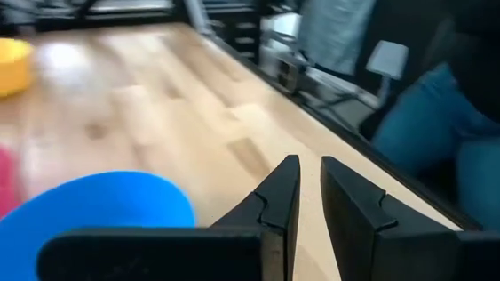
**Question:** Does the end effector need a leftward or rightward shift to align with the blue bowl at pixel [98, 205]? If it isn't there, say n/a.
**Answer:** Left.

